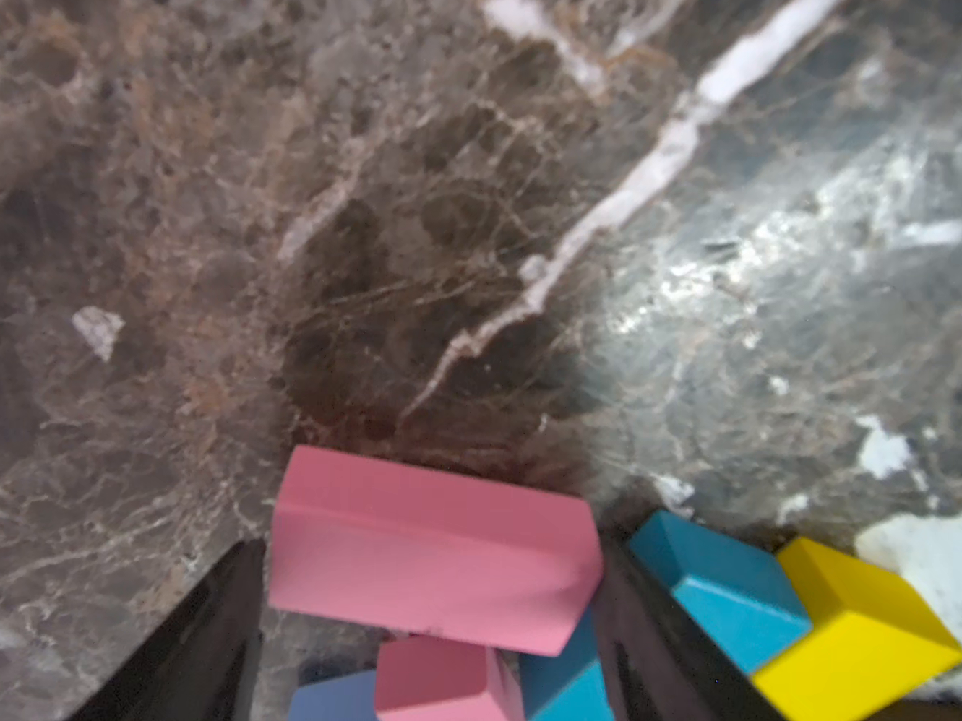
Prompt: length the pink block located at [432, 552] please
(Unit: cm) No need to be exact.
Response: 6 cm

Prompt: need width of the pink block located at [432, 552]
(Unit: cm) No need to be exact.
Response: 3 cm

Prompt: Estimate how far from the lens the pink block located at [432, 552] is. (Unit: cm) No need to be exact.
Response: 9 cm

